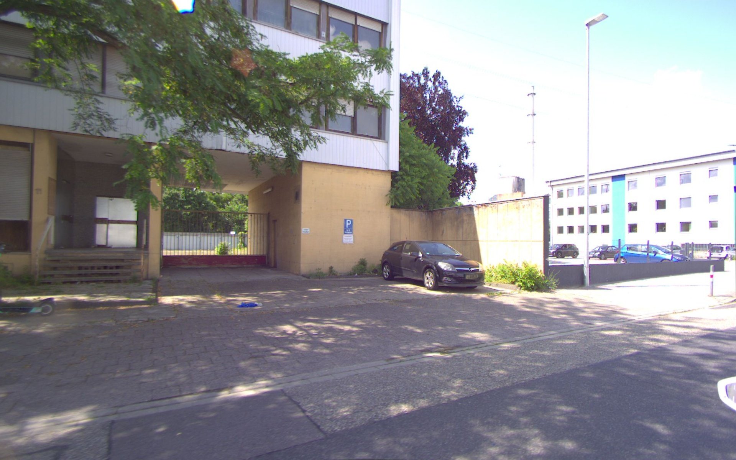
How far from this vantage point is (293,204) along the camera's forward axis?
1472 centimetres

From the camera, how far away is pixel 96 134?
36.3 feet

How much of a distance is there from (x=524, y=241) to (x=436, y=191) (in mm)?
6706

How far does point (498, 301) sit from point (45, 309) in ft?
31.1

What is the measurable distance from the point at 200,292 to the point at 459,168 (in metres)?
27.2

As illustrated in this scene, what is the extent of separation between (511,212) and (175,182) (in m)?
10.5

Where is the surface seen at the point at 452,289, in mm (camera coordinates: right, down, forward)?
(2479, 1642, 11443)

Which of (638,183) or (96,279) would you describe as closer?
(96,279)

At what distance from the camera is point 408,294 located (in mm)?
10119

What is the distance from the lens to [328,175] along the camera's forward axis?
1476 cm

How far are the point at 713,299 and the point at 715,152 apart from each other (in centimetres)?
4821

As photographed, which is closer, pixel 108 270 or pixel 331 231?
pixel 108 270

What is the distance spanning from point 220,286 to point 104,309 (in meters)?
3.76

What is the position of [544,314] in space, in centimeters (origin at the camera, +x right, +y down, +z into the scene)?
(386, 175, 841)

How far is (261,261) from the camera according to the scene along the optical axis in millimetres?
18339

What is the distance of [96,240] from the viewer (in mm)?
15105

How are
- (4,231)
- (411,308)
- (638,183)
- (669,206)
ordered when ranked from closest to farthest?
(411,308), (4,231), (669,206), (638,183)

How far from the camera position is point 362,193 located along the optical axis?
50.8 feet

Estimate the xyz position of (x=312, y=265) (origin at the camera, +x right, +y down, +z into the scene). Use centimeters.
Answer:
(-221, 119, 1443)

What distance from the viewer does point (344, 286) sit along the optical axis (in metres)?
11.5

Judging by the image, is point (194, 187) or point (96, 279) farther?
point (96, 279)

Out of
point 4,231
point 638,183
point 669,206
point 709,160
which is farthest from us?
point 638,183

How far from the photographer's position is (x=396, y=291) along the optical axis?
10564mm
